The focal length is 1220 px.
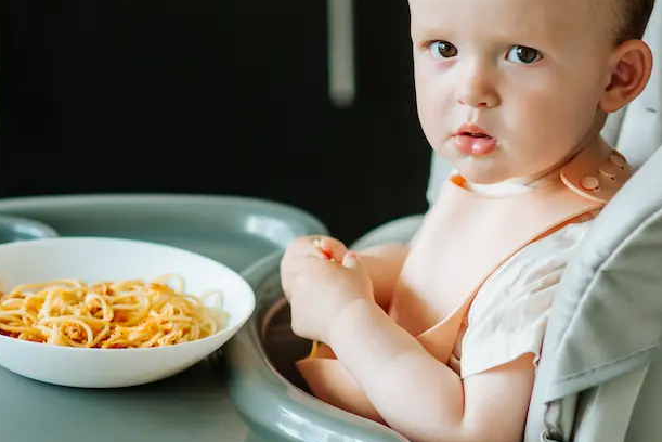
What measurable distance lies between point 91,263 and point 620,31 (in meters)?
0.47

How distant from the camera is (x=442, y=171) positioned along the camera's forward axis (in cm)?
121

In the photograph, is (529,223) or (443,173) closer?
(529,223)

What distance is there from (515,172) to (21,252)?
0.41 metres

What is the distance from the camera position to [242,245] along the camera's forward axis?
1.21 metres

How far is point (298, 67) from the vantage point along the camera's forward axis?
201 centimetres

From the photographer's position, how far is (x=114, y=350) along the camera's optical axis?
2.67 ft

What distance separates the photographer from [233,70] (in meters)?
2.00

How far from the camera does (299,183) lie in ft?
6.78

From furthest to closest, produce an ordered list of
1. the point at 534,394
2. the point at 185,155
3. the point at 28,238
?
the point at 185,155 > the point at 28,238 > the point at 534,394

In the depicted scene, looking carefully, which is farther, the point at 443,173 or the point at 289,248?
the point at 443,173

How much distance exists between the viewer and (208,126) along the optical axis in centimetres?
202

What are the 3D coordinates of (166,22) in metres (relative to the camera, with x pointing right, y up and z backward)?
(-0.26, 0.32, -1.96)

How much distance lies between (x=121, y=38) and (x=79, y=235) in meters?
0.80

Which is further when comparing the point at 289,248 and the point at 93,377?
the point at 289,248

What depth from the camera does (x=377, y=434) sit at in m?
0.76

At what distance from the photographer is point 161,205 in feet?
4.09

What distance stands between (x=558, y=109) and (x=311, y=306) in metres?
0.23

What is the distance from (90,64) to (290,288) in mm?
1119

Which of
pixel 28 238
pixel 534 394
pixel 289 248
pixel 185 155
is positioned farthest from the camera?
pixel 185 155

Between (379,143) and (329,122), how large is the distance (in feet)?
0.30

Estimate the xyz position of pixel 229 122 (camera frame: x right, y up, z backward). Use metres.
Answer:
(-0.17, 0.16, -2.02)

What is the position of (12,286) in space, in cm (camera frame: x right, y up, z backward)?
(-26, -5, -99)
